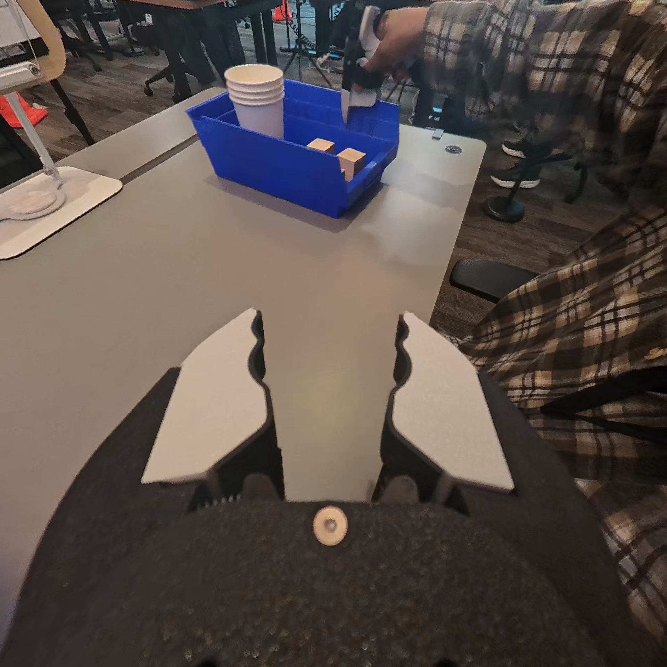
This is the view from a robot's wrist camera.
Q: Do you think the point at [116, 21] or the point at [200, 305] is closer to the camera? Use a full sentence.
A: Of the point at [116, 21] and the point at [200, 305], the lower depth value goes to the point at [200, 305].
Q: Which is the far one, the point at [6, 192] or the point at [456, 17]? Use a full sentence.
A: Given the point at [6, 192] and the point at [456, 17], the farther one from the lens is the point at [6, 192].
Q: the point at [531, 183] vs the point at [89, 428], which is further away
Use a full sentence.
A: Checking the point at [531, 183] against the point at [89, 428], the farther from the camera turns out to be the point at [531, 183].
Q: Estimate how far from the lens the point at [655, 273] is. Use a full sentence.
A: The point at [655, 273] is at a depth of 23.4 centimetres.
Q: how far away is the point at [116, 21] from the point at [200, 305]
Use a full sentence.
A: The point at [200, 305] and the point at [116, 21] sit about 627.0 centimetres from each other.
